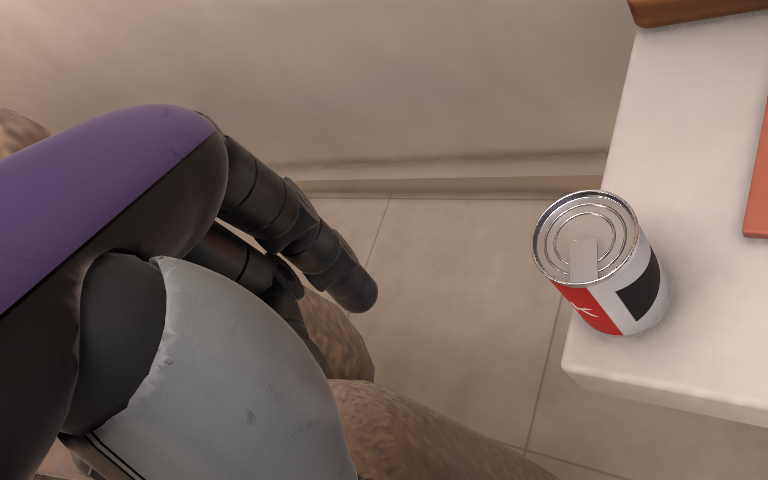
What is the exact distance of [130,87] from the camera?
1.876 m

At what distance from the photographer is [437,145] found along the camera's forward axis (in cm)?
159.1

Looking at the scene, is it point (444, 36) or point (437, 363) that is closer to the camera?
point (444, 36)

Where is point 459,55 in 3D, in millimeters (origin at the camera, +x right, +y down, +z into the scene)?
(155, -378, 1224)

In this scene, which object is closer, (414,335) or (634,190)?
(634,190)

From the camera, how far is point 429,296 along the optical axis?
5.134 feet

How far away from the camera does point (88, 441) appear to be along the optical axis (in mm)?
119

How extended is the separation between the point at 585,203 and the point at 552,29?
0.871 m

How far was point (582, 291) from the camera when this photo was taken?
0.294m

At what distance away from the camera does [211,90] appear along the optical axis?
1718mm

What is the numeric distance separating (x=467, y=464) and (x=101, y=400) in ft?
1.194

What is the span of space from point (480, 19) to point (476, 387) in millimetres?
796

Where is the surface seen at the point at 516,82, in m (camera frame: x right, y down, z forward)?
(0.276, -0.329, 1.245)

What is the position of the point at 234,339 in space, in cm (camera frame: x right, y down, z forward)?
(-3.2, 2.1, 12.8)

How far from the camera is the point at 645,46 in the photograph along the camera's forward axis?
427 millimetres

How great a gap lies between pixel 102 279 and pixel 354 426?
0.295m

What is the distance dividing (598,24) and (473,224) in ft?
2.181

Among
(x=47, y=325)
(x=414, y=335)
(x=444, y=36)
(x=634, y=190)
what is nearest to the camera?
(x=47, y=325)

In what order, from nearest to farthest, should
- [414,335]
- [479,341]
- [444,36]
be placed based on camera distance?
[444,36] → [479,341] → [414,335]

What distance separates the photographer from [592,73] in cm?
114.7

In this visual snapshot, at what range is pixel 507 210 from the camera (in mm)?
1551

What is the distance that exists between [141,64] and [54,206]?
1.781 m

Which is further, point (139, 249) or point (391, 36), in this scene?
point (391, 36)
